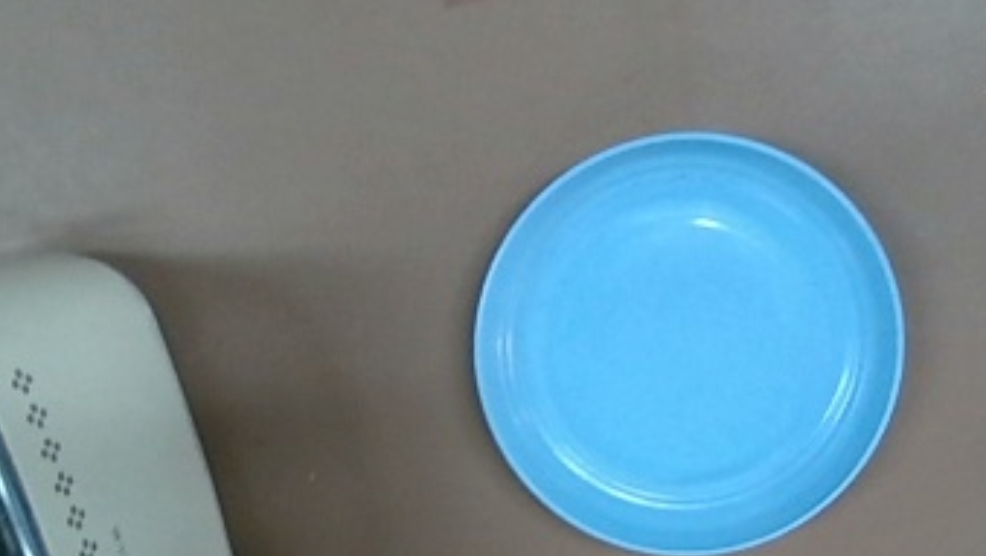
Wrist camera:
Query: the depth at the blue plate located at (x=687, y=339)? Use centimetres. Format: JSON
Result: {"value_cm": 53.4}
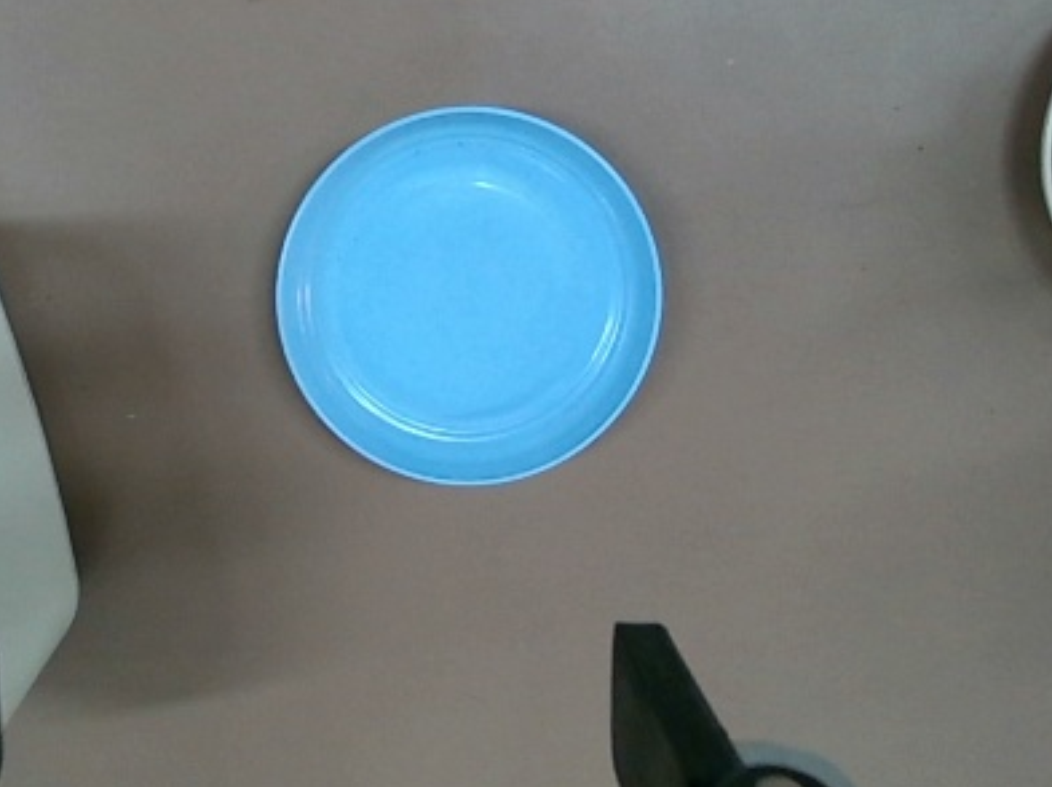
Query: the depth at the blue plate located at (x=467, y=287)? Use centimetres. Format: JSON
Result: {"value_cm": 54.8}
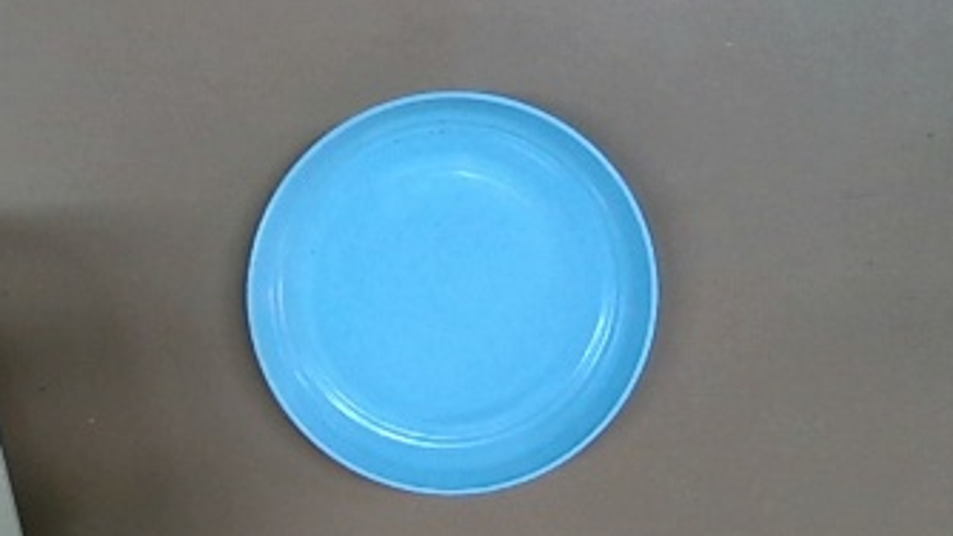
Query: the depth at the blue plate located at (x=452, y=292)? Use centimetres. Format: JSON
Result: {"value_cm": 55.0}
